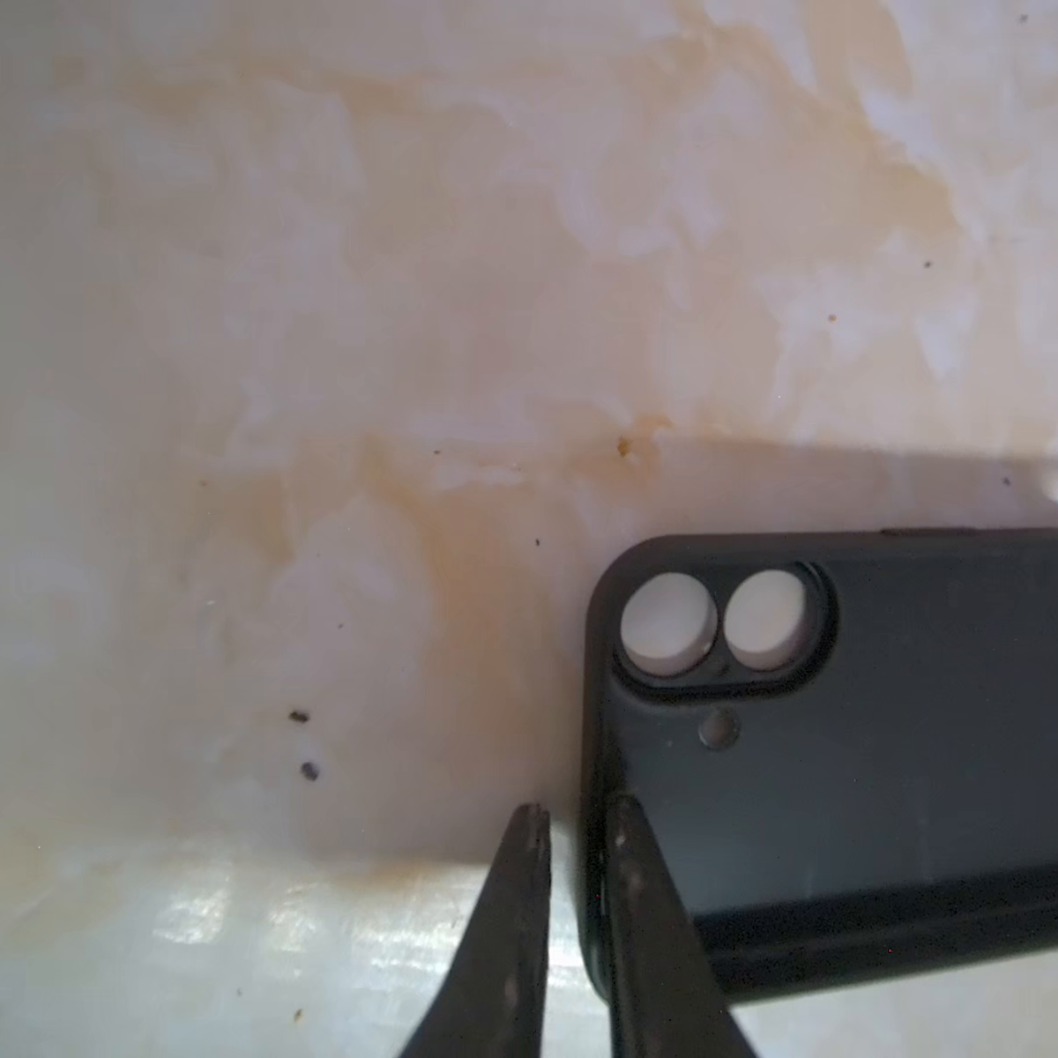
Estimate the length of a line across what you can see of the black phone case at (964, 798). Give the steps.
True size ≈ 7.5 cm
Opposite edges: (959, 531), (968, 960)
Apparent size = √((968 - 959)² + (960 - 531)²) = 429 px
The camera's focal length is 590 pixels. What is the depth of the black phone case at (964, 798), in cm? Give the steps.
Depth = focal length × true size / apparent size = 590 × 7.5 / 429 = 10.3 cm
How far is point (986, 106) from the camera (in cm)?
9.8
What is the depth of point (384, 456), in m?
0.087
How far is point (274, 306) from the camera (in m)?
0.082
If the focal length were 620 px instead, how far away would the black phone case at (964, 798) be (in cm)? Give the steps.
Depth = focal length × true size / apparent size = 620 × 7.5 / 429 = 10.8 cm
